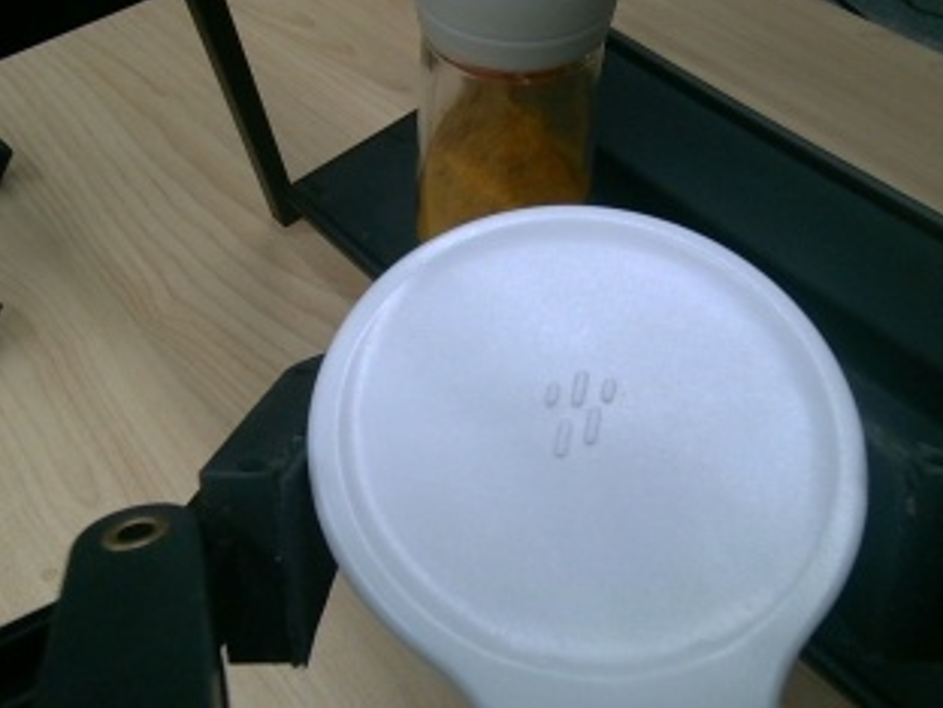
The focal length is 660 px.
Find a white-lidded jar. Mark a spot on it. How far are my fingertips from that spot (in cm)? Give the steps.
Where the fingertips would meet: pixel (546, 383), depth ≈ 11.2 cm
White-lidded jar: pixel (506, 143), depth ≈ 19.3 cm
Forward = object depth - fingertip depth = 19.3 - 11.2 = 8.1 cm
Right of the fingertips ≈ -0.5 cm
Down from the fingertips ≈ -6.5 cm
Straight-line distance = √(forward² + right² + down²) = √(8.1² + (-0.5)² + (-6.5)²) = 10.4 cm
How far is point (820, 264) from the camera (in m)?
0.273
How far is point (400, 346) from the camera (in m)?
0.064
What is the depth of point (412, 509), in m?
0.056
